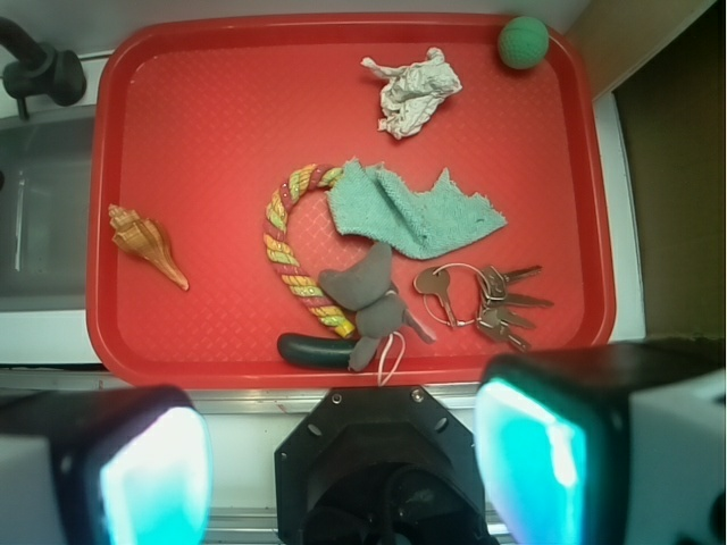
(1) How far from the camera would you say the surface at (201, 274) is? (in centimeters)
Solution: 28.9 cm.
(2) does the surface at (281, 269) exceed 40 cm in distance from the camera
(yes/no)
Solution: No.
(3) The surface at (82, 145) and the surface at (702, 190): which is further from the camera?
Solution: The surface at (82, 145).
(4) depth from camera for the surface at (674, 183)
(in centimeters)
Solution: 27.0 cm.
